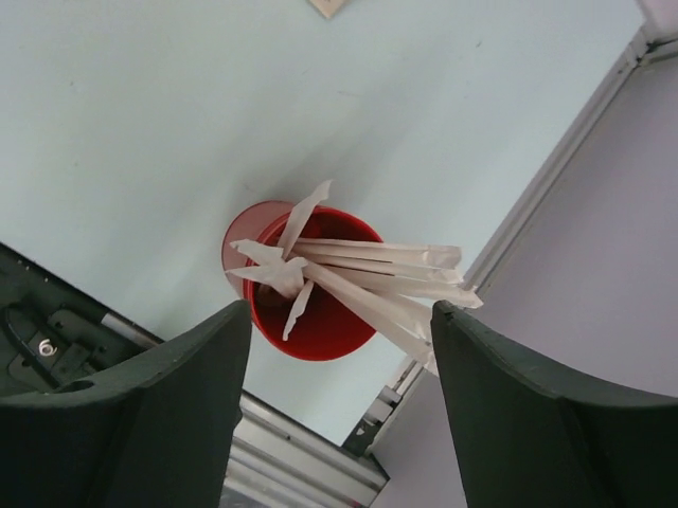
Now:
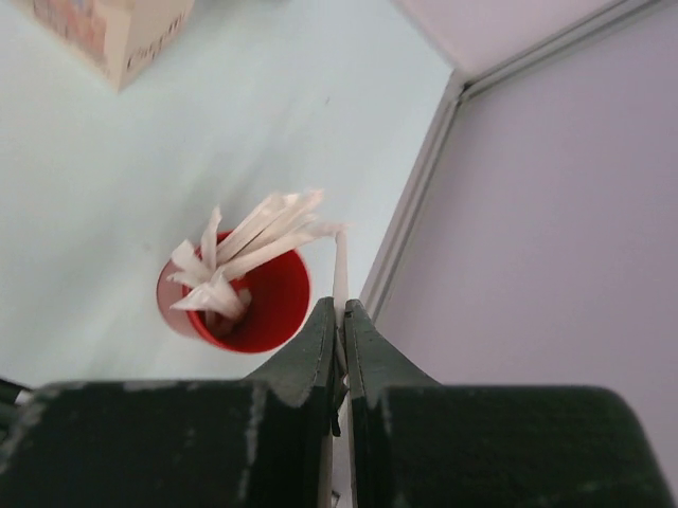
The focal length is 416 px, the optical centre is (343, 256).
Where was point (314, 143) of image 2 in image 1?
[451, 93]
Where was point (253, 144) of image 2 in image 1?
[382, 83]
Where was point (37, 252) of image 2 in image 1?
[132, 171]
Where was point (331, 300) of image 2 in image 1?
on the gripper
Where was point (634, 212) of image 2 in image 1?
out of view
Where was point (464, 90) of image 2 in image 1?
[649, 51]
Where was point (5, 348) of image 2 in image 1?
[91, 267]
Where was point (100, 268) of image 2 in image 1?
[192, 200]
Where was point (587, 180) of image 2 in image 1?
out of view
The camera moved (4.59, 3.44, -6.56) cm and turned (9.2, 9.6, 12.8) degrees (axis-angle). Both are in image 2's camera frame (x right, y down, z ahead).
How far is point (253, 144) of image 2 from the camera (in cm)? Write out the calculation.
Same point in image 1: (382, 83)
Lens distortion: small
Corrected for the turn = (382, 83) rotated by (-9.2, -9.6, -12.8) degrees = (282, 159)
Shift in x = 282 − 253 = 29 px
Pixels from centre = 282 − 343 = -61 px
Depth = (focal length × move right − pixels from centre × move ahead) / shift = (416 × 4.59 − (-61) × (-6.56)) / 29 = (1909.44 − 400.16) / 29 = 1509.28 / 29 = 52.0 cm
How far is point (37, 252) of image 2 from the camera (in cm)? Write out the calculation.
Same point in image 1: (132, 171)
Lens distortion: small
Corrected for the turn = (132, 171) rotated by (-9.2, -9.6, -12.8) degrees = (31, 295)
Shift in y = 295 − 252 = 43 px
Pixels from centre = 295 − 256 = 39 px
Depth = (focal length × move down − pixels from centre × move ahead) / shift = (416 × 3.44 − 39 × (-6.56)) / 43 = (1431.04 − (-255.84)) / 43 = 1686.88 / 43 = 39.2 cm
